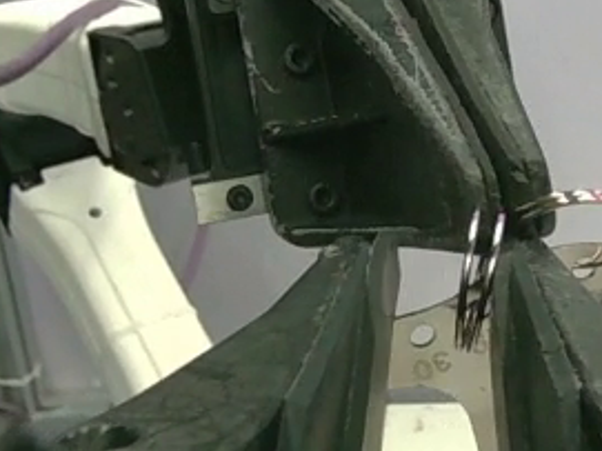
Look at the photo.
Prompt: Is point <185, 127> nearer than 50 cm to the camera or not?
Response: Yes

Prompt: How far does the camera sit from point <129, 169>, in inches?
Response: It's roughly 14.5 in from the lens.

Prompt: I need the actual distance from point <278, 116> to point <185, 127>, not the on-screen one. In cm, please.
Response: Looks like 13.2 cm.

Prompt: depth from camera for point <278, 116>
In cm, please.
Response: 20.2 cm.

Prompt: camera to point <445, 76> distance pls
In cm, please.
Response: Maybe 16.0 cm.

